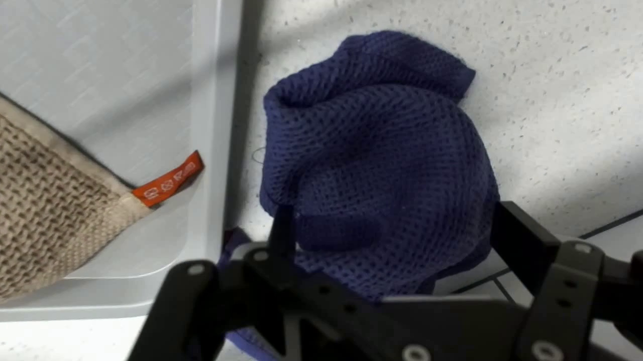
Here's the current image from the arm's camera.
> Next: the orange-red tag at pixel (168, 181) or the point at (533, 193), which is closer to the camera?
The orange-red tag at pixel (168, 181)
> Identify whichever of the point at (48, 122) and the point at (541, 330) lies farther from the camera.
The point at (48, 122)
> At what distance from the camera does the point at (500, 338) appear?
About 3.2 inches
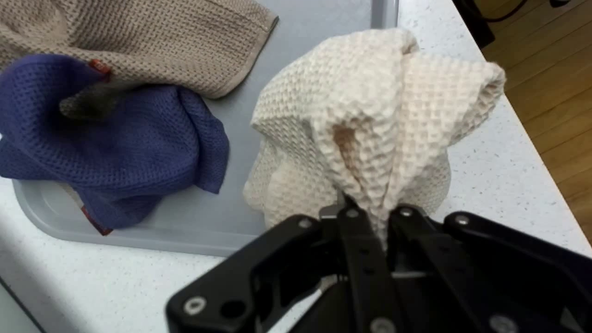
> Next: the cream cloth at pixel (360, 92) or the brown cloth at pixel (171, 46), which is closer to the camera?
The cream cloth
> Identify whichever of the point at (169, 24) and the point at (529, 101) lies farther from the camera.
The point at (529, 101)
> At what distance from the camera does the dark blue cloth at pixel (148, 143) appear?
About 12.9 inches
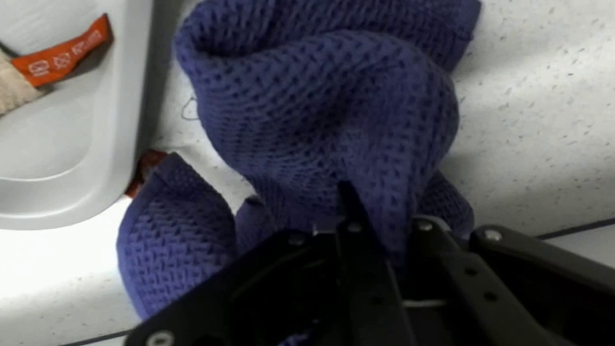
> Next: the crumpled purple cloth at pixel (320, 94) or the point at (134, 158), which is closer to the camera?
The crumpled purple cloth at pixel (320, 94)
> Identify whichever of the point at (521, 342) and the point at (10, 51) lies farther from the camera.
The point at (10, 51)
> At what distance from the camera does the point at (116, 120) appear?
About 6.3 inches
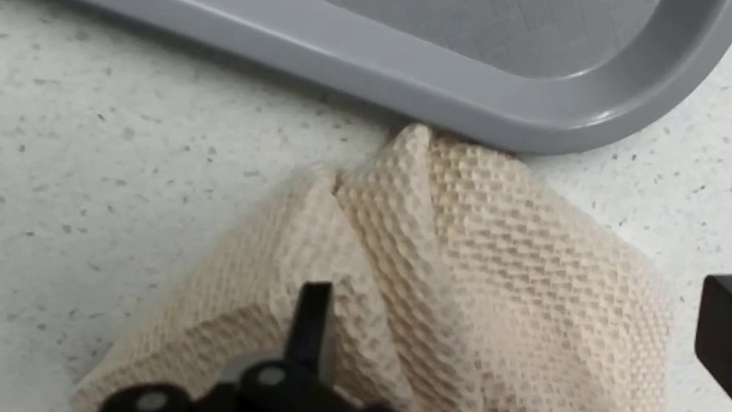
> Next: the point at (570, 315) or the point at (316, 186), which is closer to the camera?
The point at (316, 186)
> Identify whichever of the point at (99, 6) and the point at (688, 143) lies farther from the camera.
The point at (688, 143)
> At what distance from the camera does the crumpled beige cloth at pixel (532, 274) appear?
About 8.7 inches
